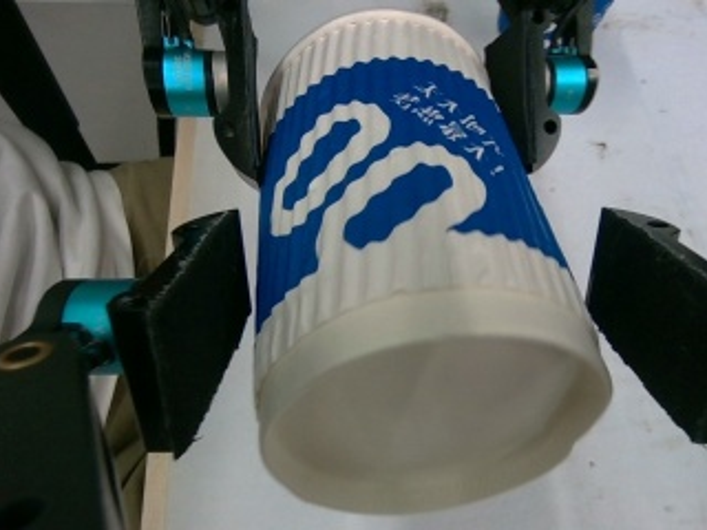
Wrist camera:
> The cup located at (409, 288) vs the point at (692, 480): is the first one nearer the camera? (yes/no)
yes
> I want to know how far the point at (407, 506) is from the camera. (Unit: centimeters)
approximately 9.6 cm
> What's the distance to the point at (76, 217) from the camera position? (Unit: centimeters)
approximately 34.9 cm
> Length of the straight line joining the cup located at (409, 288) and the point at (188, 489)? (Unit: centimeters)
approximately 19.7 cm
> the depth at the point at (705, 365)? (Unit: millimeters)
approximately 72 mm
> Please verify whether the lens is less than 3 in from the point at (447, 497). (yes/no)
no
